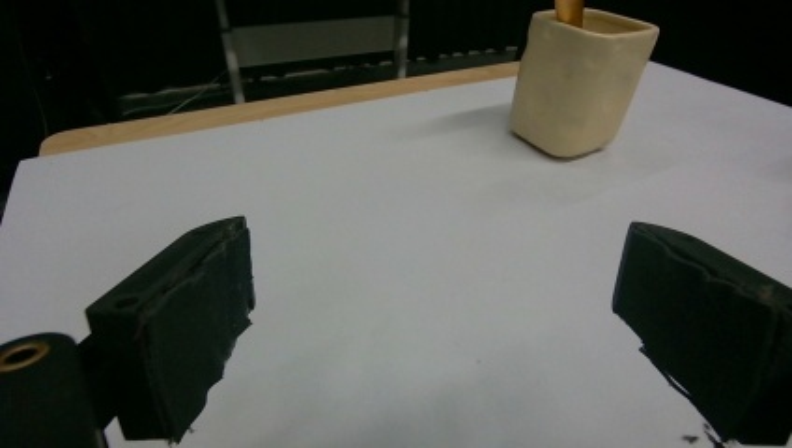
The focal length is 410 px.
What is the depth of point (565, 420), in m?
0.186
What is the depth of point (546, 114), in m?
0.361
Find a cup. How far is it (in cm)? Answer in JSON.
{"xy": [583, 62], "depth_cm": 31.8}
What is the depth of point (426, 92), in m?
0.494
